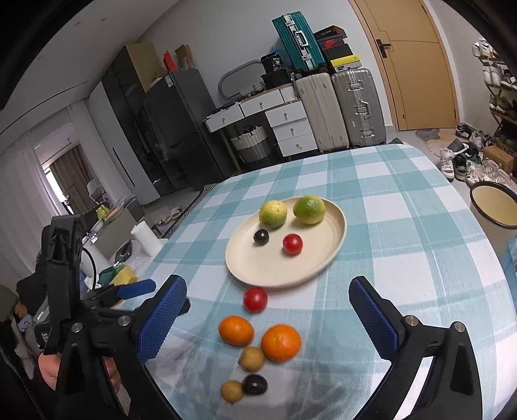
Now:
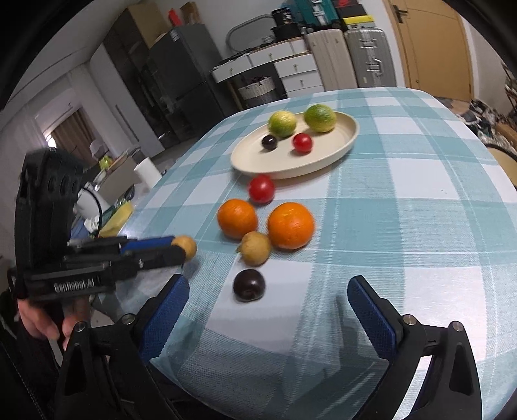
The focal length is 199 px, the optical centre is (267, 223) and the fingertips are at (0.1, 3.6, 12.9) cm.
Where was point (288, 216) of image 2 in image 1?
[278, 341]
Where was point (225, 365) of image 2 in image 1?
out of view
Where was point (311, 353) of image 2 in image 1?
out of view
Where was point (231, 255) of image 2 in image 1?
[232, 358]
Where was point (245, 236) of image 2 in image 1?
[243, 351]
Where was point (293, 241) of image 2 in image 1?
[282, 358]
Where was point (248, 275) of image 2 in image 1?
[250, 380]
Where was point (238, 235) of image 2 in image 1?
[237, 344]
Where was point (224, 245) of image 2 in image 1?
[225, 347]
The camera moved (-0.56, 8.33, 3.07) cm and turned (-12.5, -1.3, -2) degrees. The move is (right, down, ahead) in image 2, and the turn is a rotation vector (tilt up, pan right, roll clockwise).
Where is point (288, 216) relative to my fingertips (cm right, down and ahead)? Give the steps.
Same point in image 1: (278, 341)
Lens distortion: too large to triangulate
Depth ≈ 16.6 cm
Right of the camera = (x − centre x) × depth / focal length = (288 − 267) × 16.6 / 199 = 1.8 cm
Down from the camera = (y − centre y) × depth / focal length = (216 − 223) × 16.6 / 199 = -0.6 cm
From the fingertips = (right, down, depth) − fingertips = (1.8, -0.6, 16.6) − (0.1, 3.6, 12.9) = (1.7, -4.2, 3.7) cm
Between the fingers? no
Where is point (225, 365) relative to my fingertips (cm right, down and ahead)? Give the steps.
Same point in image 1: out of view, so can't triangulate
Depth ≈ 12.5 cm
Right of the camera ≈ -3.3 cm
Down from the camera ≈ 11.2 cm
From the fingertips = (right, down, depth) − fingertips = (-3.3, 11.2, 12.5) − (0.1, 3.6, 12.9) = (-3.4, 7.6, -0.4) cm
Between the fingers? no
